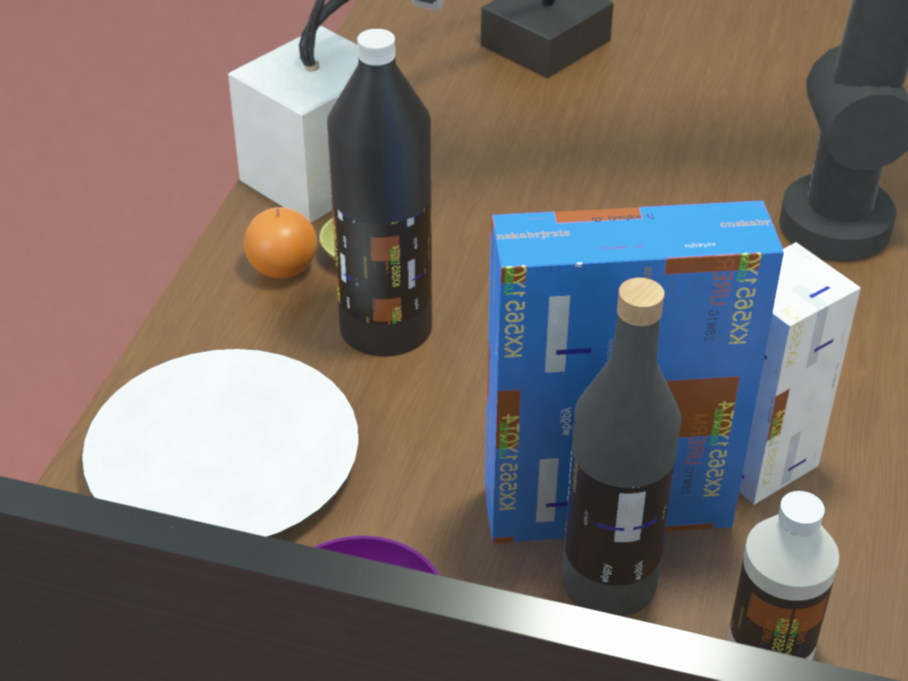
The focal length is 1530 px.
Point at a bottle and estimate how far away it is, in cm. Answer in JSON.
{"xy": [381, 204], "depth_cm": 130.3}
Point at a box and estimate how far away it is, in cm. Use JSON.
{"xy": [573, 341], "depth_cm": 111.0}
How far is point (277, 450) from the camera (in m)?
1.325
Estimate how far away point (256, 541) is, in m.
0.673
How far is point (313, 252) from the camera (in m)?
1.486
